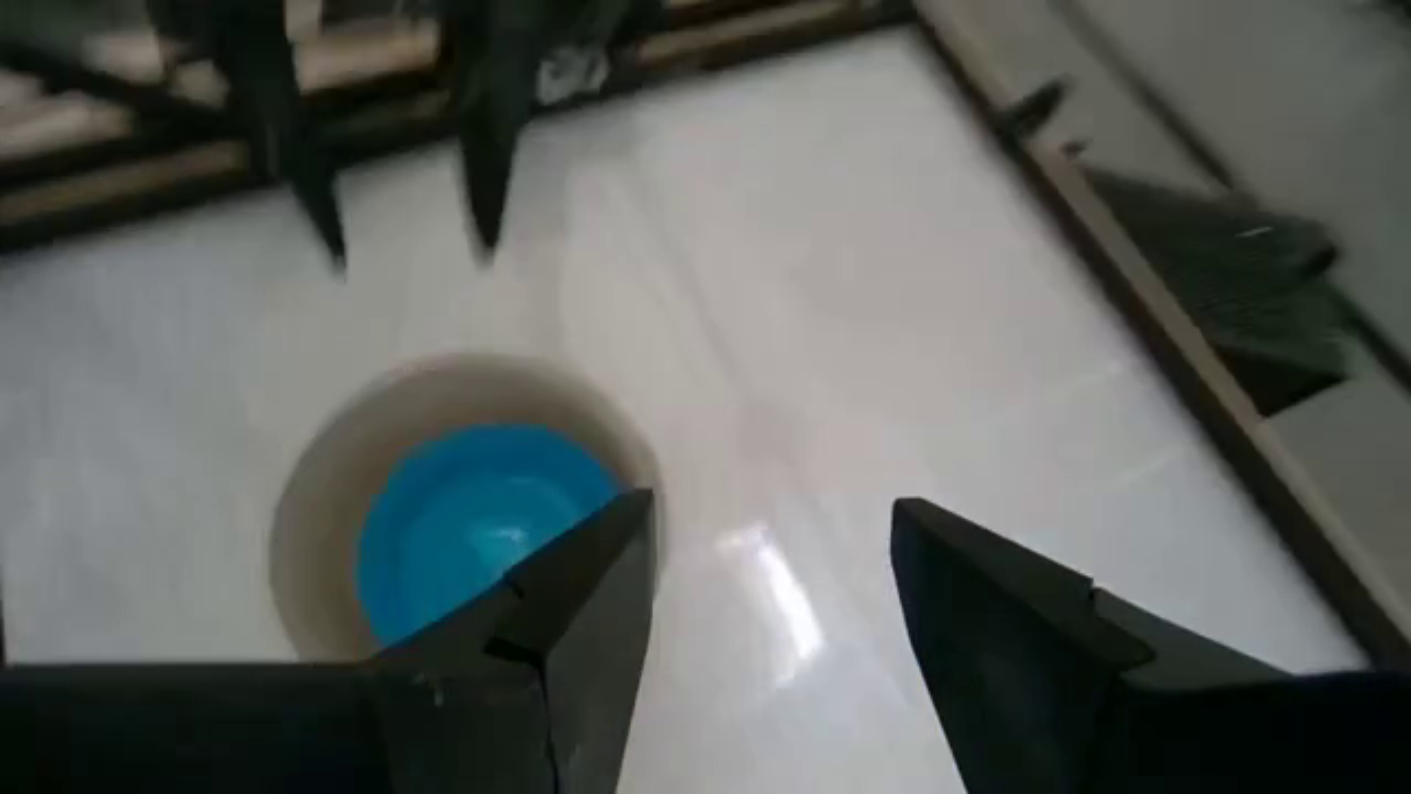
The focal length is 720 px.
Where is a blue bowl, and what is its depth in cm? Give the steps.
Position in the image: (488, 492)
Edges: (357, 586), (565, 437)
Apparent size = √((565 - 357)² + (586 - 437)²) = 256 px
Actual size ≈ 11.9 cm
Distance = focal length × actual size / apparent size = 720 × 11.9 / 256 = 33.5 cm
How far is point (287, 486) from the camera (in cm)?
32.3
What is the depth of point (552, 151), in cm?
57.6
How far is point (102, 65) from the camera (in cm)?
42.5
